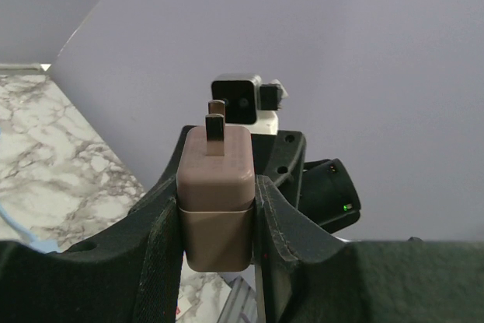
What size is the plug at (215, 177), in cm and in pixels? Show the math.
True span ≈ 6.6 cm
Edges: (215, 100), (215, 271)
Span in pixels = 271 − 100 = 171 px
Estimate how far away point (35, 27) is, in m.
0.741
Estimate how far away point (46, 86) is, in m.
0.804
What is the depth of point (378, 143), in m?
0.726
